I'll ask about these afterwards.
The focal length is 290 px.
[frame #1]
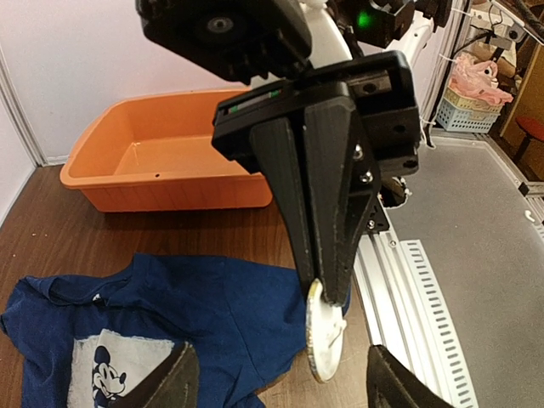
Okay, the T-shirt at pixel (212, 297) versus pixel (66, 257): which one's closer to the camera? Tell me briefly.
The closer one is the T-shirt at pixel (212, 297).

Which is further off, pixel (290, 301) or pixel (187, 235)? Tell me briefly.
That would be pixel (187, 235).

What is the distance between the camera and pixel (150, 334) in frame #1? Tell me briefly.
Roughly 0.314 metres.

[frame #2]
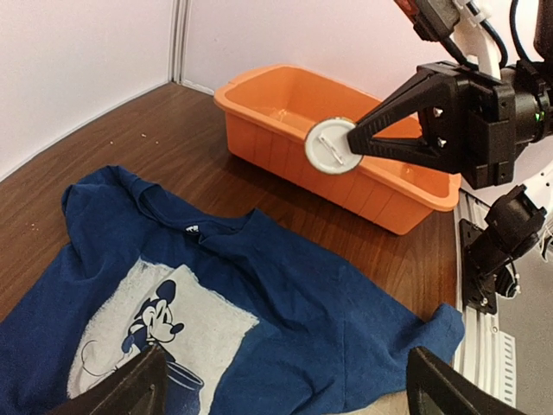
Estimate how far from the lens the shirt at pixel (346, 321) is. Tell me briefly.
0.268 metres or so.

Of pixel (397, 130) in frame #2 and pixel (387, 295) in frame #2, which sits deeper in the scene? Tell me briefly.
Pixel (397, 130) in frame #2 is deeper.

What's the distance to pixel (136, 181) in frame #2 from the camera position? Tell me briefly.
Roughly 0.316 metres.

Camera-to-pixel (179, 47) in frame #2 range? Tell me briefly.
Somewhere near 0.609 metres.

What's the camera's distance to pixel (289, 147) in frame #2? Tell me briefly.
Around 0.381 metres.

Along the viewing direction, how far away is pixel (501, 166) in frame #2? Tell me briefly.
The camera is 0.139 metres from pixel (501, 166) in frame #2.

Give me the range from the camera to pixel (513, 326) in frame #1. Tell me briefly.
I'd say 0.316 metres.

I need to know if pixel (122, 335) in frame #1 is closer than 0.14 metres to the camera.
no

